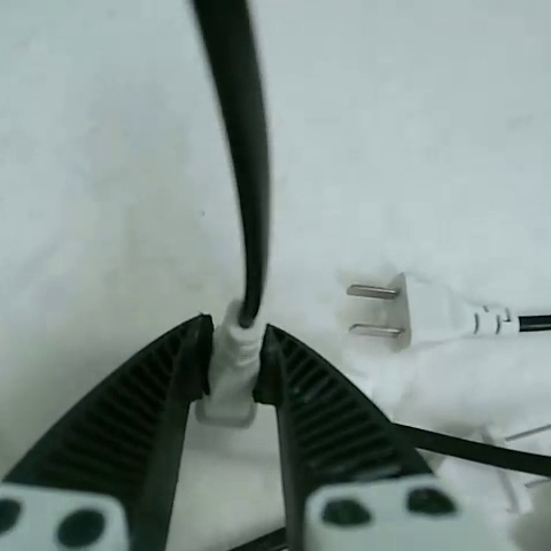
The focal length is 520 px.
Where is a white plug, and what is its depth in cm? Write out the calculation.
Pixel: (428, 315)
Endpoints: (429, 283), (436, 342)
Size in the image = √((436 - 429)² + (342 - 283)²) = 59 px
Actual size ≈ 1.9 cm
Distance = focal length · actual size / size in the image = 520 · 1.9 / 59 = 16.7 cm
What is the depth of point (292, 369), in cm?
11.5
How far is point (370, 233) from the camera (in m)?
0.171
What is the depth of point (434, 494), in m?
0.078
